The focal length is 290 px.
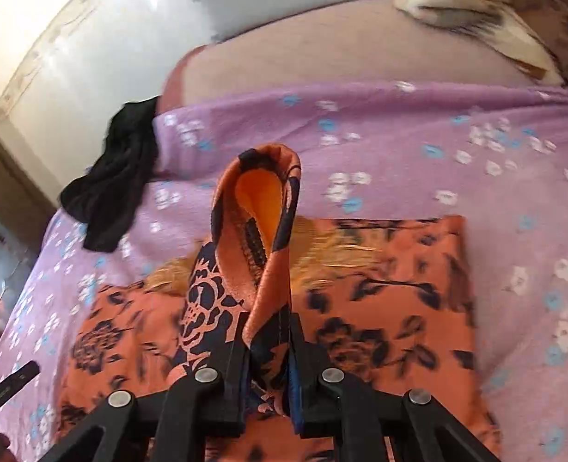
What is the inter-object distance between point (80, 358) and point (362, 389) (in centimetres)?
34.4

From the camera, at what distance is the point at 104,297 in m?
0.319

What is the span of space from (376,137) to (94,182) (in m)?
0.555

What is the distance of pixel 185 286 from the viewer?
0.977 ft

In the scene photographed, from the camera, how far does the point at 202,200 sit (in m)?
0.423

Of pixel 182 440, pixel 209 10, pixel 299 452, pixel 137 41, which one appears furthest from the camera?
pixel 137 41

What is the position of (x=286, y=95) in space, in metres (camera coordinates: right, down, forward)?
(0.006, -0.199, 0.383)

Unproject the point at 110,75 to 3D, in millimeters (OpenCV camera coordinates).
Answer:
(-941, -885, 1187)

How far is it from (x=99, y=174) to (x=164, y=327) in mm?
456

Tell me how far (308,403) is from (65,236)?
0.762m

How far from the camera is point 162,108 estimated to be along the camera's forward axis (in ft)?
1.590

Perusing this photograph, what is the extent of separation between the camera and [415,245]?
0.227m

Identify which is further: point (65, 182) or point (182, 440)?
point (65, 182)

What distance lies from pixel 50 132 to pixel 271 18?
3.233 feet

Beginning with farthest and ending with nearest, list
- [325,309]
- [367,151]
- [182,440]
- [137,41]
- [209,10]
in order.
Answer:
[137,41], [209,10], [367,151], [325,309], [182,440]

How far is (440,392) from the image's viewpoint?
5.52 inches

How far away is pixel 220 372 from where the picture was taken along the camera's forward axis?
0.073m

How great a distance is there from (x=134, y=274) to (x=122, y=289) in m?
0.059

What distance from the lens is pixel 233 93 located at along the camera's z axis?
1.352 feet

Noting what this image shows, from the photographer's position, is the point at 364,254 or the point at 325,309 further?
the point at 364,254

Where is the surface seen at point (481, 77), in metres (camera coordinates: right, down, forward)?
(0.298, -0.232, 0.302)

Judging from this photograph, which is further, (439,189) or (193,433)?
(439,189)

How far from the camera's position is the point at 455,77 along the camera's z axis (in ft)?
1.034
